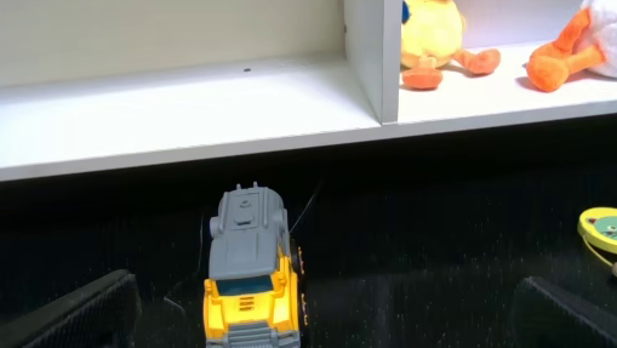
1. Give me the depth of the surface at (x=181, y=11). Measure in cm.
41.8
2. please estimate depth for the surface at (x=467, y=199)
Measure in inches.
15.0
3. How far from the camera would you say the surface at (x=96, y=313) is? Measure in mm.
81
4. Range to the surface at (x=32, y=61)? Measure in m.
0.431
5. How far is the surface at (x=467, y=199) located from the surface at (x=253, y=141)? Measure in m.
0.218
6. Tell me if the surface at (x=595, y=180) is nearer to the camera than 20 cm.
no
